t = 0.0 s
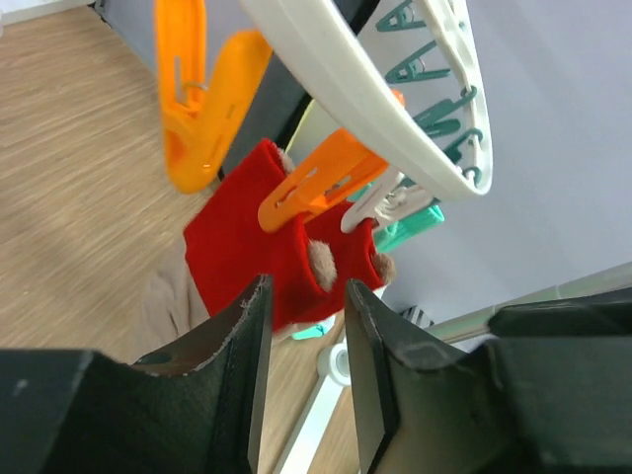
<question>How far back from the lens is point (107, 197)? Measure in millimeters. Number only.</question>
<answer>447</answer>
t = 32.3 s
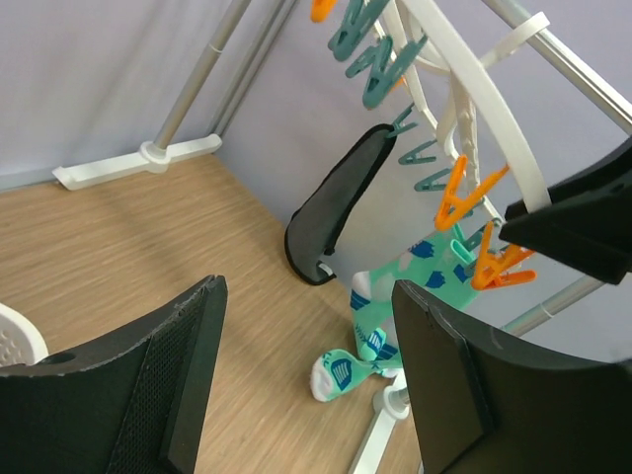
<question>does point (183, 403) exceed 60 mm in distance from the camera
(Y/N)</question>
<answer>Y</answer>
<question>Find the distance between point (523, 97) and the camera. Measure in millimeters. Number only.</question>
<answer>603</answer>
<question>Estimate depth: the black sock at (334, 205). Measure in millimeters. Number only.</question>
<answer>663</answer>
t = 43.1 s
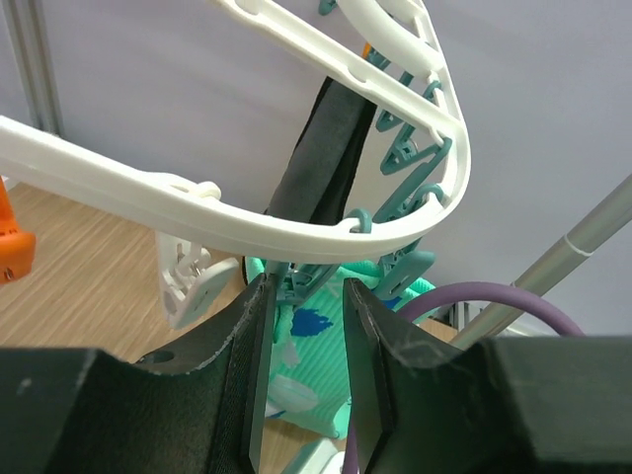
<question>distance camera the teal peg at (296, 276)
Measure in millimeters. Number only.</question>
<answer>164</answer>
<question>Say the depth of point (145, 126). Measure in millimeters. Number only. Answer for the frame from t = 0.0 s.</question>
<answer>519</answer>
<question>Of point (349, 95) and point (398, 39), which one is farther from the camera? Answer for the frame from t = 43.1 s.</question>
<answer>point (398, 39)</answer>
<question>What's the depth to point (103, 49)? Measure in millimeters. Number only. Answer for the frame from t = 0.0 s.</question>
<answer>530</answer>
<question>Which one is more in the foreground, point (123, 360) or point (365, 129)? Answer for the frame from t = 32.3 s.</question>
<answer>point (123, 360)</answer>
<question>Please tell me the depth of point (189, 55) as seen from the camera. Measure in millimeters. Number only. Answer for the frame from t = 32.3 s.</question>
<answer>635</answer>
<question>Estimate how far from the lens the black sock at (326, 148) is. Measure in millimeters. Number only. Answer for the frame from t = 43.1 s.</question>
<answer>215</answer>
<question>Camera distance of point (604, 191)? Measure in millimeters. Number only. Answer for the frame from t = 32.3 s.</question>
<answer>247</answer>
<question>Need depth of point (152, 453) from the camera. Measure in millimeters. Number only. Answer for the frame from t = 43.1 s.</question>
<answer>46</answer>
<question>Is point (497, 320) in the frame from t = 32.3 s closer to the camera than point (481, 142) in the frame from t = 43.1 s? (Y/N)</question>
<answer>N</answer>
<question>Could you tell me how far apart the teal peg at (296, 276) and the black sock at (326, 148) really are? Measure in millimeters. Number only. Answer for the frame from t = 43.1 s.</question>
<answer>85</answer>
